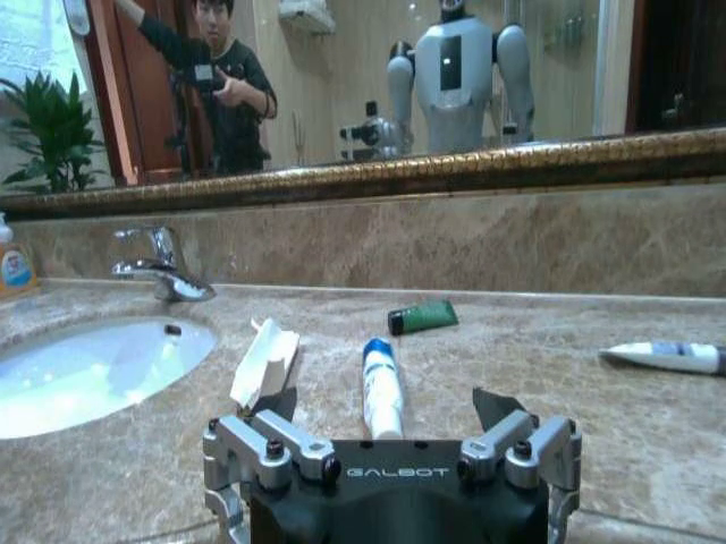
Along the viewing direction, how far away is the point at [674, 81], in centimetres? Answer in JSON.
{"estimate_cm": 135.8}
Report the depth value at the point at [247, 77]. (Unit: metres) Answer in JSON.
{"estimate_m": 1.802}
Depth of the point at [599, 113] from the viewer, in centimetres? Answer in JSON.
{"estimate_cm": 187.2}
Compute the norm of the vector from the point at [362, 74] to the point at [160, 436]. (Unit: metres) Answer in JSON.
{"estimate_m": 2.987}
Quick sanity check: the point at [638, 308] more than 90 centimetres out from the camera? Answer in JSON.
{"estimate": false}
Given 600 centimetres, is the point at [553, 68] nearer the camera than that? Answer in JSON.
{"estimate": true}
